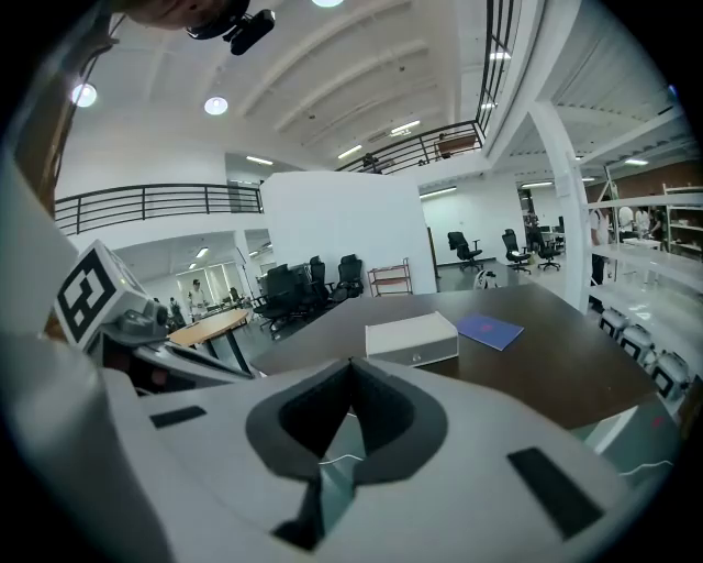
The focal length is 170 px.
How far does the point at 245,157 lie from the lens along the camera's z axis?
4.868 m

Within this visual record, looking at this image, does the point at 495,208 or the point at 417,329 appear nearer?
the point at 417,329

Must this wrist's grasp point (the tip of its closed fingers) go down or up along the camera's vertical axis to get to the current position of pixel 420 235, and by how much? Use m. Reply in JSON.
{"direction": "up", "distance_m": 0.758}

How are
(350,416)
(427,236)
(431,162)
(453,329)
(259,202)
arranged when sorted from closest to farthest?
(350,416), (453,329), (427,236), (431,162), (259,202)

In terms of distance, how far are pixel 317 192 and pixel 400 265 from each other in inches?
92.51

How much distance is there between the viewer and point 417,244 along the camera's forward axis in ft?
8.844

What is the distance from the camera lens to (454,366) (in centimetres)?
35.2

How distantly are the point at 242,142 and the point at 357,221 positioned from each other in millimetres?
4925

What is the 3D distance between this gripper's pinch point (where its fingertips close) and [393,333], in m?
0.392

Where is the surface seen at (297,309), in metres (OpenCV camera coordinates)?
(-1.007, 0.600, 2.931)

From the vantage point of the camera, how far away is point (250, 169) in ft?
17.360

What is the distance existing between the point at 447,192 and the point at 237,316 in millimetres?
5944

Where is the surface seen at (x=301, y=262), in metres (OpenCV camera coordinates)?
(-1.250, -0.373, 4.006)

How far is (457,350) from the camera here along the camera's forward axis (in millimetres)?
376

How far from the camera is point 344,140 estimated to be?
6.183 meters

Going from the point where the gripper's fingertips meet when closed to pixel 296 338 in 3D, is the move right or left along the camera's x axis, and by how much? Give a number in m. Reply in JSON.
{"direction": "left", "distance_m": 0.261}

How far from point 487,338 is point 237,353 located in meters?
2.011

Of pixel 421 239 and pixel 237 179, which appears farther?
pixel 237 179

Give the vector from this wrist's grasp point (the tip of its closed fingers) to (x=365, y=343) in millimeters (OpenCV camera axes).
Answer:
(58, 193, 476)

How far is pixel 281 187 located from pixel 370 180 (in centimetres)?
246.9

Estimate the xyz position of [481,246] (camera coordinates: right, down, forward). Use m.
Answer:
(4.010, -0.934, 4.257)

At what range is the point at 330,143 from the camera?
245.63 inches

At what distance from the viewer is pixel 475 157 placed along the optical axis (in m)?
2.917

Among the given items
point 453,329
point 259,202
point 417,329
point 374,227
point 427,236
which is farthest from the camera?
point 259,202

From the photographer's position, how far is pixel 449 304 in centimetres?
72.3

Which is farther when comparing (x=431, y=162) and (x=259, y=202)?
(x=259, y=202)

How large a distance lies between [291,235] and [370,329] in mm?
3987
